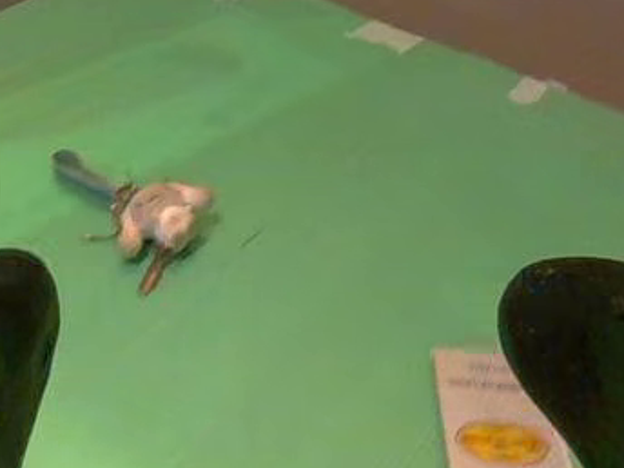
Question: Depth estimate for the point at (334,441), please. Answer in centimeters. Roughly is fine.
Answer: 30

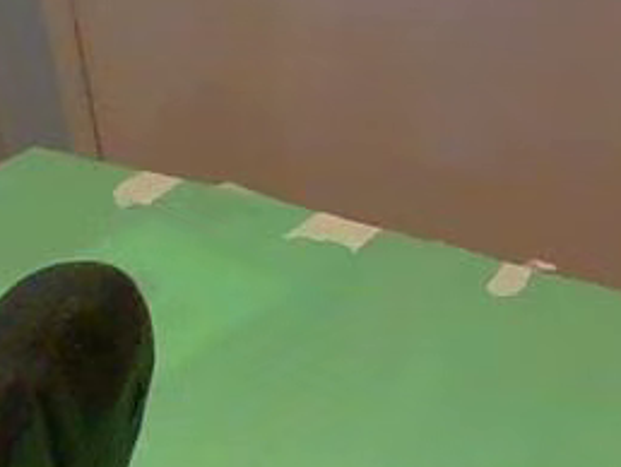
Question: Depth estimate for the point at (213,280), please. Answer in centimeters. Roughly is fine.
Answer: 56

